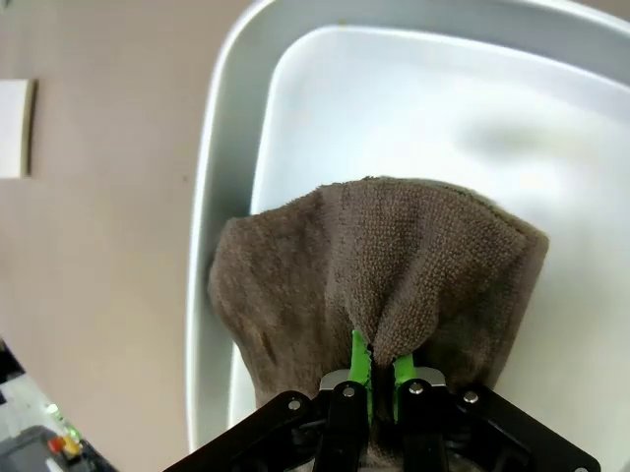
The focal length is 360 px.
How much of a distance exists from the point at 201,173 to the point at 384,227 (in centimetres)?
8.7

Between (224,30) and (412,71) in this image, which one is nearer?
(412,71)

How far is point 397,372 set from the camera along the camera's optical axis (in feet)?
0.353

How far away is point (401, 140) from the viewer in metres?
0.141

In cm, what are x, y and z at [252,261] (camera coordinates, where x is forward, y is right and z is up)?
(15.5, -2.5, -0.6)

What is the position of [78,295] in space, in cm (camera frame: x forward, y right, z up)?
(27.6, -20.9, -4.4)

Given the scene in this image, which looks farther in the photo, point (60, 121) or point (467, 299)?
point (60, 121)

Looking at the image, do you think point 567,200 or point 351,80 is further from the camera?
point 351,80

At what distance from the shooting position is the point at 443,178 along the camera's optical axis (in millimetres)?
136

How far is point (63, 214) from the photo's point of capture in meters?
0.266

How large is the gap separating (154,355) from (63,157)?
187 mm

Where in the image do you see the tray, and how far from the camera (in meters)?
(227, 197), 0.171 meters

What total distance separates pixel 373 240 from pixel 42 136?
33.6 cm

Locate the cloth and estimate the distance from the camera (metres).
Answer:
(374, 255), 0.125 metres

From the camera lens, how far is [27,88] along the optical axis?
262 mm

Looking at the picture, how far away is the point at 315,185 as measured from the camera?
0.527 feet

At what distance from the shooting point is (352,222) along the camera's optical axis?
0.436ft

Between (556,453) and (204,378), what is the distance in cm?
18.5

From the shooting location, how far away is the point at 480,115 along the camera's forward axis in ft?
0.409
